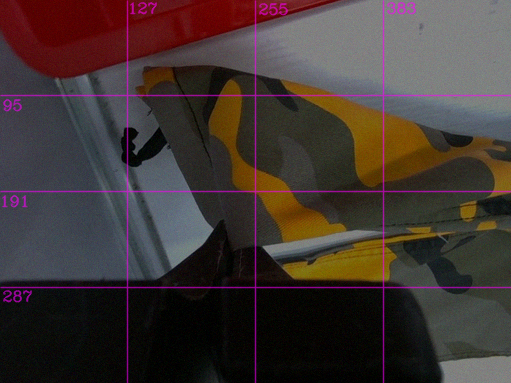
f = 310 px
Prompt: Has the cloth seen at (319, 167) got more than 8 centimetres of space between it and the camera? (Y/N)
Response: Y.

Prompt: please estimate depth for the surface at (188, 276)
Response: 8.2 centimetres.

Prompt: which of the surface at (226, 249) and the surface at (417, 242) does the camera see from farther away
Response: The surface at (417, 242).

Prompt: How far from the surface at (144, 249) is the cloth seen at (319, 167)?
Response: 17.9 centimetres.

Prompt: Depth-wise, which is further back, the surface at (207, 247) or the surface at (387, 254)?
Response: The surface at (387, 254).

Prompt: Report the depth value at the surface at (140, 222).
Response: 26.6 centimetres.

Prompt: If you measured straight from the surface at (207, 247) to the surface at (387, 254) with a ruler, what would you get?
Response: 21.7 centimetres.

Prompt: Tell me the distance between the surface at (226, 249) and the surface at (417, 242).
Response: 22.5 centimetres.

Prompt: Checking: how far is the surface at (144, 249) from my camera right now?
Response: 27.8 centimetres.

